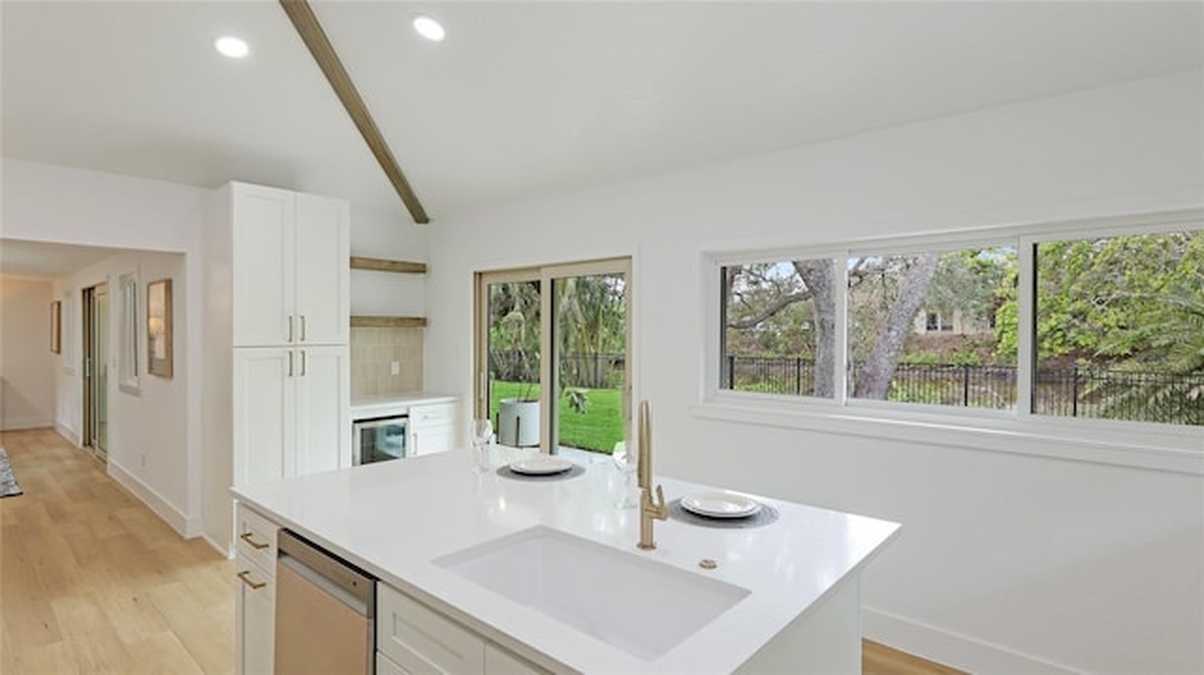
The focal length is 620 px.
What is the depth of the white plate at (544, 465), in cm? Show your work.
Endpoints: (508, 465), (573, 465)
True span: about 23.2 cm
Span in the image = 573 - 508 = 65 px
Distance from the camera = focal length * true span / span in the image = 620 * 23.2 / 65 = 221.3 cm
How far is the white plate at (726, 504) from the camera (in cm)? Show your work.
Endpoints: (679, 505), (762, 505)
True span: about 23.6 cm
Span in the image = 762 - 679 = 83 px
Distance from the camera = focal length * true span / span in the image = 620 * 23.6 / 83 = 176.3 cm
